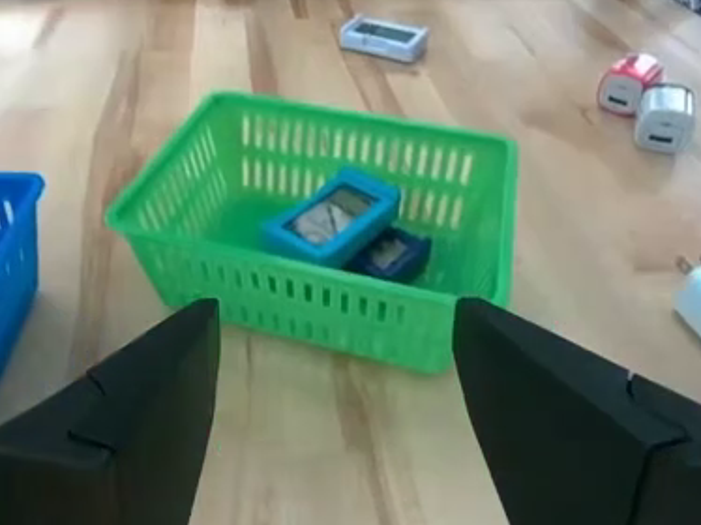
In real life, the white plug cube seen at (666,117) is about 42 millimetres long.
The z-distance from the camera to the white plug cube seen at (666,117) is 356 millimetres.
